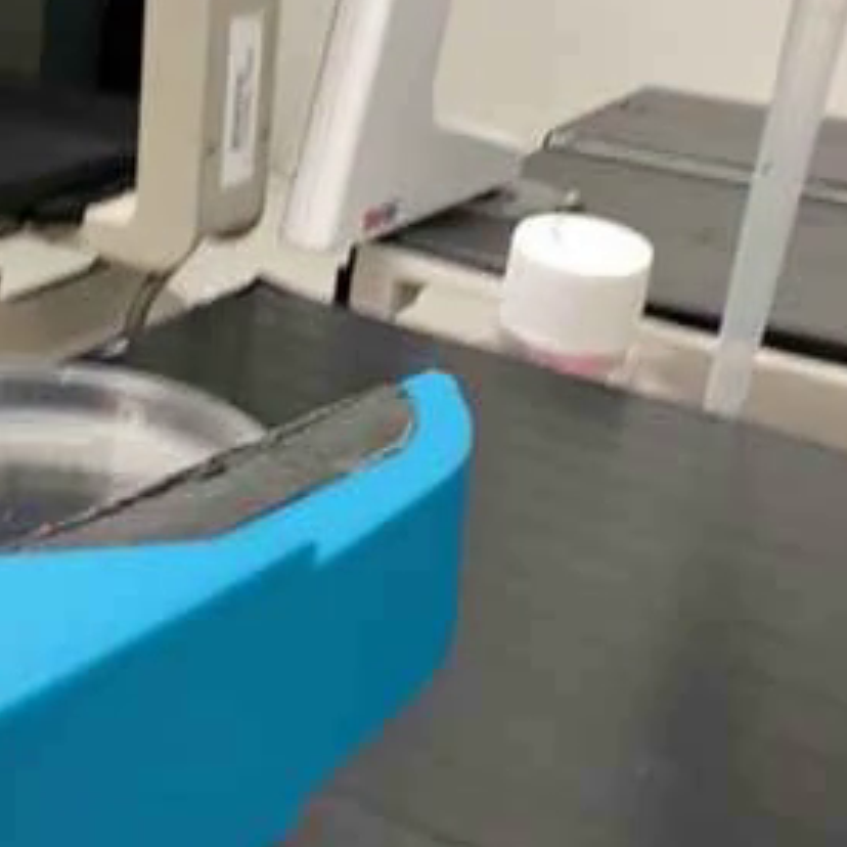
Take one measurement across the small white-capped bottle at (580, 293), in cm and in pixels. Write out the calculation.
Real size ≈ 3.9 cm
Edges: (504, 274), (641, 308)
Apparent size = √((641 − 504)² + (308 − 274)²) = 141 px
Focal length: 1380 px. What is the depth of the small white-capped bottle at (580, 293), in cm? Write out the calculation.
Depth = focal length × real size ÷ apparent size = 1380 × 3.9 ÷ 141 = 38.2 cm
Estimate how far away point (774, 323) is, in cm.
43.4
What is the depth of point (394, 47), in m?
0.44
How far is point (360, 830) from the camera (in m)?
0.18
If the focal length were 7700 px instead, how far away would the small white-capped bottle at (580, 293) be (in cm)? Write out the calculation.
Depth = focal length × real size ÷ apparent size = 7700 × 3.9 ÷ 141 = 213.0 cm
